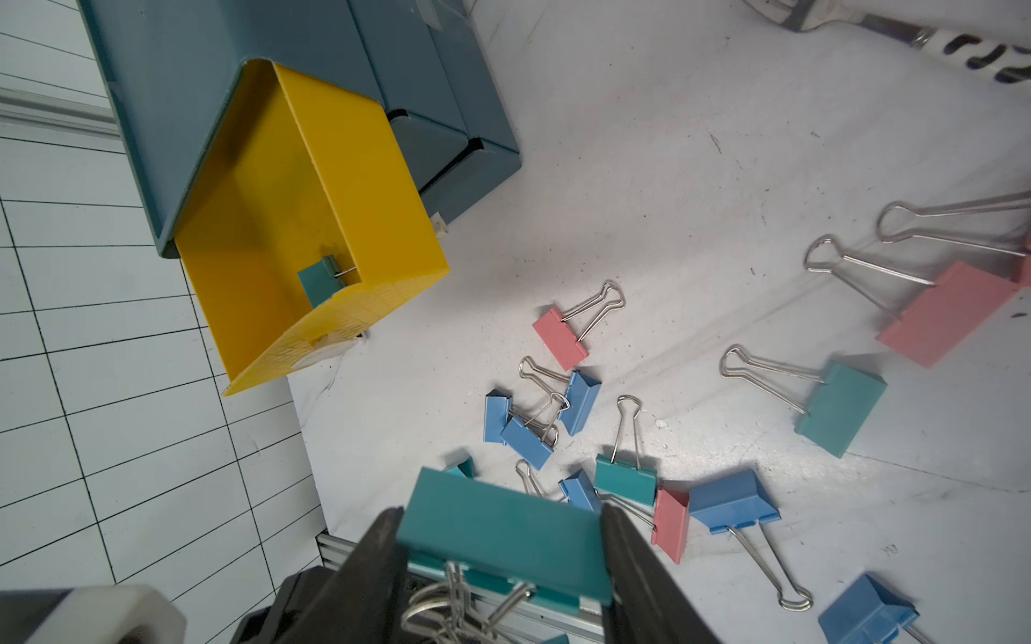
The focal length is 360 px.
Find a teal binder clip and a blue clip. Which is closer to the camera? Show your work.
Teal binder clip: pixel (628, 481), depth ≈ 30.8 cm
Blue clip: pixel (868, 615), depth ≈ 22.7 cm
Compare the depths: 22.7 < 30.8
Closer: blue clip
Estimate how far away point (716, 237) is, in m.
0.25
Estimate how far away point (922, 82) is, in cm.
19.0
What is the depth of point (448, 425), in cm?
44.1
